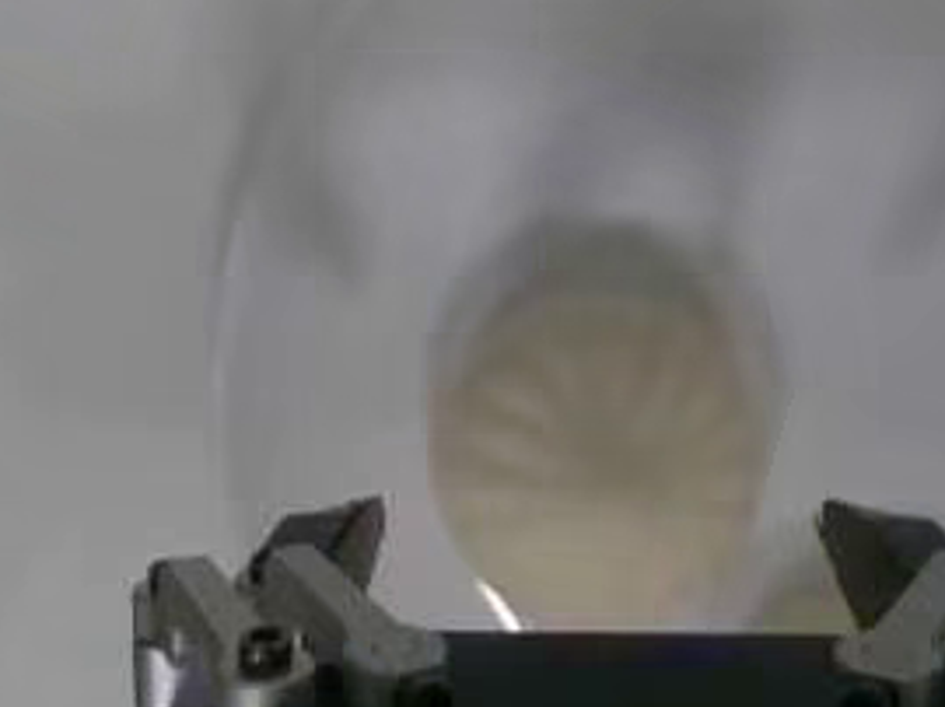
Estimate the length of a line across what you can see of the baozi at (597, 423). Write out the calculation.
Actual size ≈ 8.8 cm
Endpoints: (428, 423), (771, 423)
Size in pixels = 771 - 428 = 343 px
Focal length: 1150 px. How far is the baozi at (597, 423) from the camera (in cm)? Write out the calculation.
Distance = focal length · actual size / size in pixels = 1150 · 8.8 / 343 = 29.5 cm
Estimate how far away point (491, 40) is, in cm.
27.9
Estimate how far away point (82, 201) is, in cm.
29.0
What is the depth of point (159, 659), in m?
0.164
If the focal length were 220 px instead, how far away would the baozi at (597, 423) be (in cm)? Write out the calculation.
Distance = focal length · actual size / size in pixels = 220 · 8.8 / 343 = 5.6 cm
